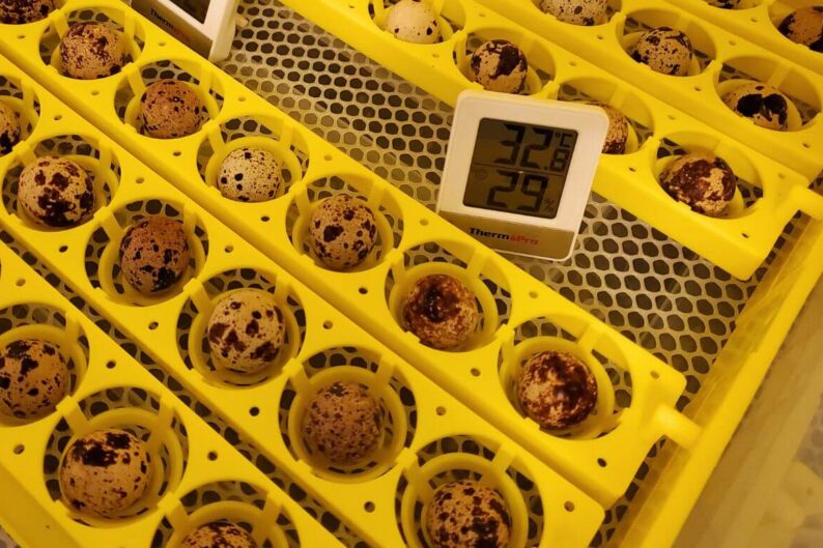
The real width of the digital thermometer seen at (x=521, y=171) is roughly 4.8 centimetres.
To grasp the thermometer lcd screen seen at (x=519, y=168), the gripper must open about 3.8 centimetres.
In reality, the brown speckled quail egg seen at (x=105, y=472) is 2.5 centimetres wide.
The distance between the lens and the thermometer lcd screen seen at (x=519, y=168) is 43.1 centimetres.
